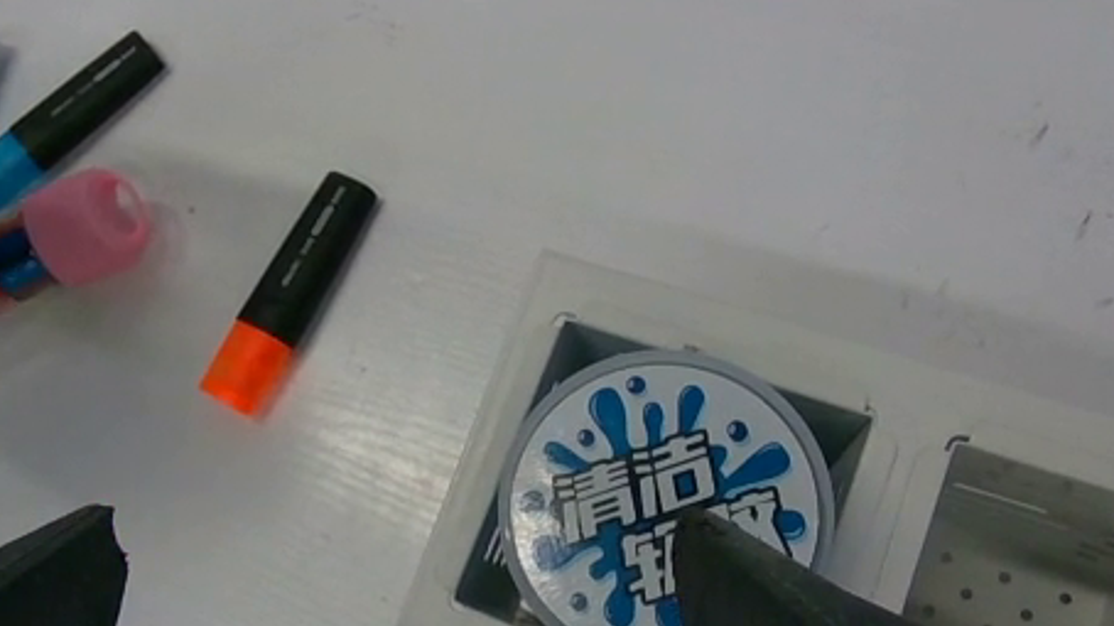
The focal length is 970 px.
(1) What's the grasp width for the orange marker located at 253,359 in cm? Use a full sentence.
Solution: The real-world width of the orange marker located at 253,359 is close to 2.6 cm.
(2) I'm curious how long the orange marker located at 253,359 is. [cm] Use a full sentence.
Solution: Measured along its longest side, the orange marker located at 253,359 is about 10.1 cm.
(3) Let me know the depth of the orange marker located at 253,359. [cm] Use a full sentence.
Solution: The distance between the camera and the orange marker located at 253,359 comes out to 37.8 cm.
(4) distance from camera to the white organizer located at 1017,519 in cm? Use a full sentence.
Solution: Seen from the camera, the white organizer located at 1017,519 lies at a depth of 25.3 cm.
